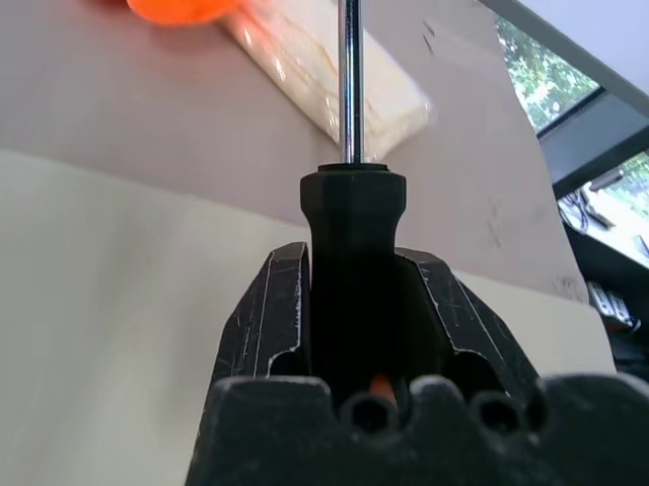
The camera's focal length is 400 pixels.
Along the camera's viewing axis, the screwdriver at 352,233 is 86 mm out.
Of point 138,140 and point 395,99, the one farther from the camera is point 395,99.
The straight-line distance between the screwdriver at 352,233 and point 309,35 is 141 mm.
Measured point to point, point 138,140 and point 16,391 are 87 mm apart.
